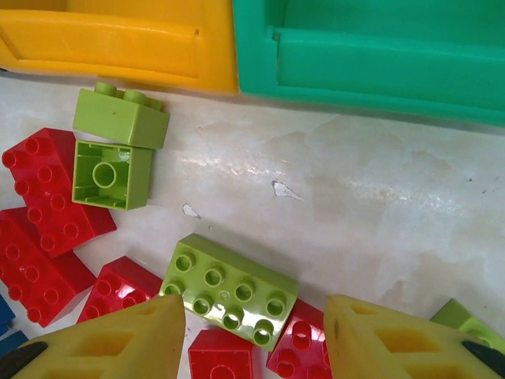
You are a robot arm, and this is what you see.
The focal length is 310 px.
Suppose a fan blew on the green bin located at (379, 47) from the side that faces the centre of the picture. Which way would it get pushed, left or right? Right.
Someone sharing the camera's viewpoint is told to glance toward the green bin located at (379, 47). With 12 o'clock straight ahead, should they glance nearer 3 o'clock or 9 o'clock? 3 o'clock.
